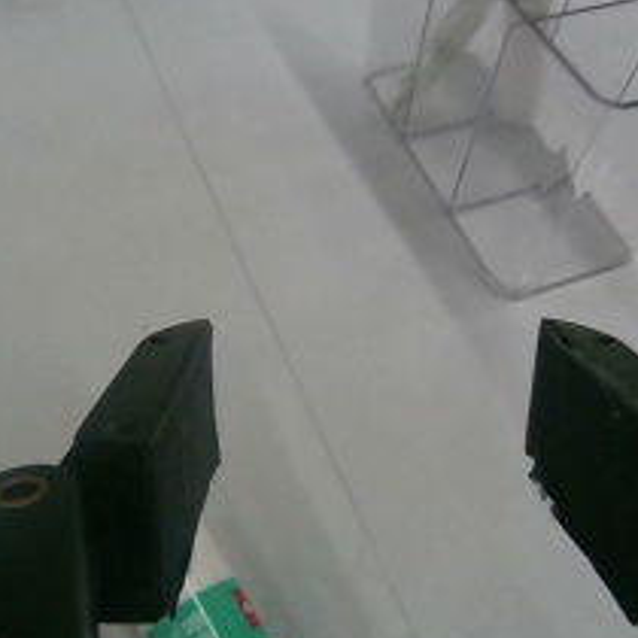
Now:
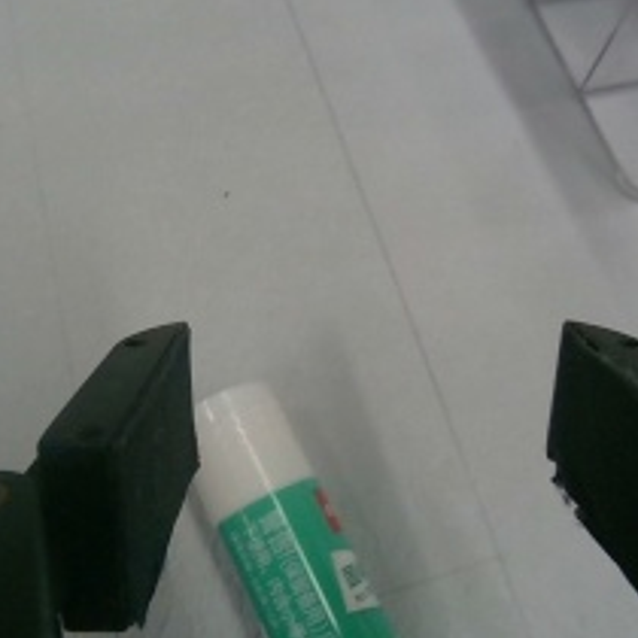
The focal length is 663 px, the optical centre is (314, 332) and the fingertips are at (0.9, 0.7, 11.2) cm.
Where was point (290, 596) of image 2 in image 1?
out of view
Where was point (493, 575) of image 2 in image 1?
out of view
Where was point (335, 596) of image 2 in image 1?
out of view
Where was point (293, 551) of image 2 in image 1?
out of view
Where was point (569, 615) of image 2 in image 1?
out of view
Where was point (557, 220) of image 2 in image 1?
[440, 322]
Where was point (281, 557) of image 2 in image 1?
out of view
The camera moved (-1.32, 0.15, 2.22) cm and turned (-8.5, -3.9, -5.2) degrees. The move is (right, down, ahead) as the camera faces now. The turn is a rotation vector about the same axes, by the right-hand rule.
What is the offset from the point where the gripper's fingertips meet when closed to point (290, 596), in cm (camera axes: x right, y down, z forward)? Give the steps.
Match in image 1: out of view, so can't triangulate
Estimated depth: about 13.4 cm
Right of the camera = (x - centre x) * depth / focal length = (290 - 314) * 13.4 / 663 = -0.5 cm
Down from the camera = (y - centre y) * depth / focal length = (596 - 332) * 13.4 / 663 = 5.3 cm
Offset = (right, down, depth) - fingertips = (-0.5, 5.3, 13.4) - (0.9, 0.7, 11.2) = (-1.4, 4.6, 2.2) cm
Between the fingers? no
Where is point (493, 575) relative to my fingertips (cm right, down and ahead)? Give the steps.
Match in image 1: out of view, so can't triangulate
Estimated depth: about 16.0 cm
Right of the camera = (x - centre x) * depth / focal length = (493 - 314) * 16.0 / 663 = 4.3 cm
Down from the camera = (y - centre y) * depth / focal length = (575 - 332) * 16.0 / 663 = 5.9 cm
Offset = (right, down, depth) - fingertips = (4.3, 5.9, 16.0) - (0.9, 0.7, 11.2) = (3.4, 5.2, 4.8) cm
Between the fingers? no
